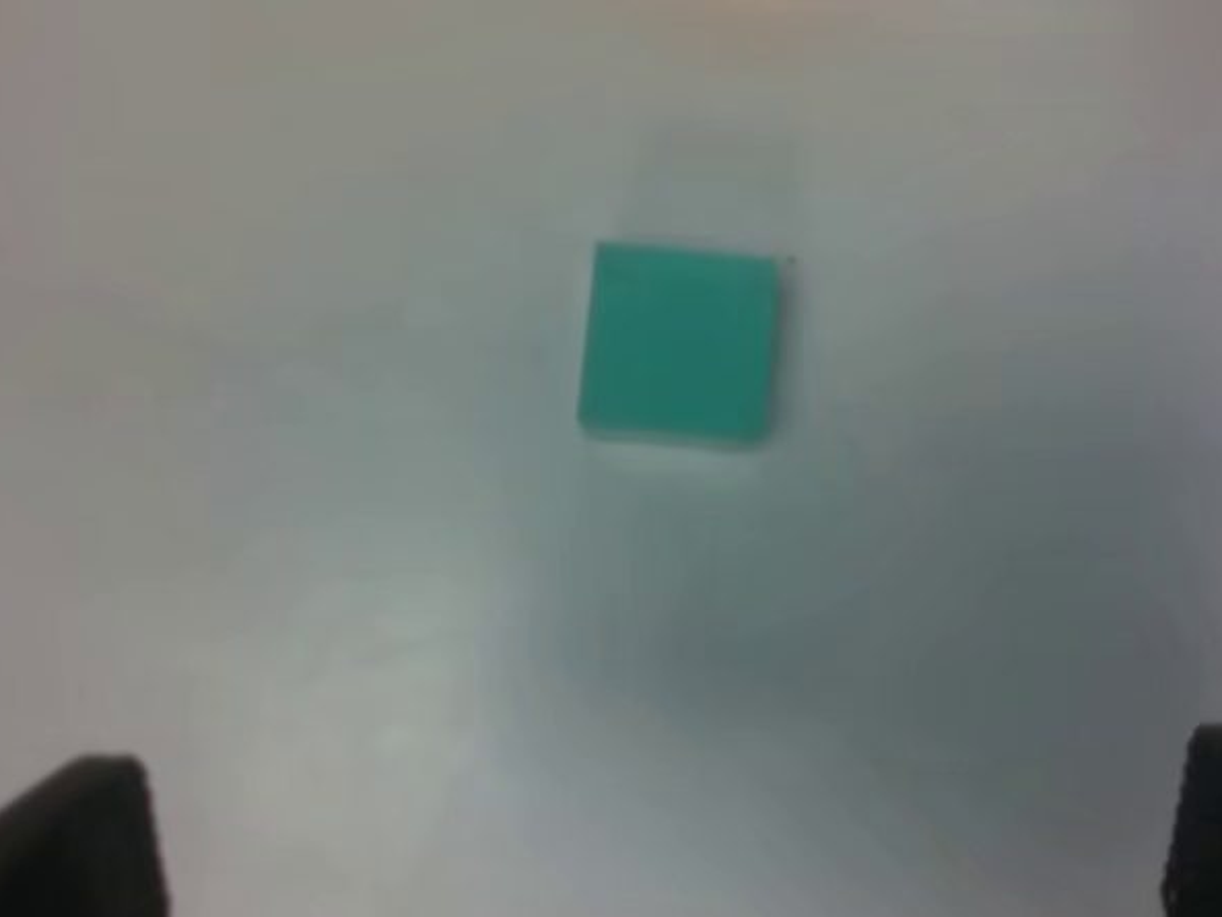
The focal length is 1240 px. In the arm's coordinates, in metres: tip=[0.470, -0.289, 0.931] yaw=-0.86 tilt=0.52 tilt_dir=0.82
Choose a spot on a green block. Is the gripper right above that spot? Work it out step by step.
Green block: pixel (681, 320)
Where the gripper would land: (663, 719)
Gap right in the picture ~ 0.005 m
Gap up in the picture ~ 0.089 m
Picture right, in the arm's axes = (cos(yaw), sin(yaw)) = (cos(-0.86), sin(-0.86)) = (0.652, -0.758)
Picture up, in the arm's axes = (-sin(yaw), cos(yaw)) = (0.758, 0.652)
Move = gap right * picture right + gap up * picture up = 0.005 * (0.652, -0.758) + 0.089 * (0.758, 0.652) = (0.071, 0.054) m
Goal = tip + move = (0.470, -0.289) + (0.071, 0.054) = (0.541, -0.235) m
Distance to move = sqrt(0.071**2 + 0.054**2) = 0.089 m
Lined up (within 0.02 m)? 0.089 >= 0.02, so no
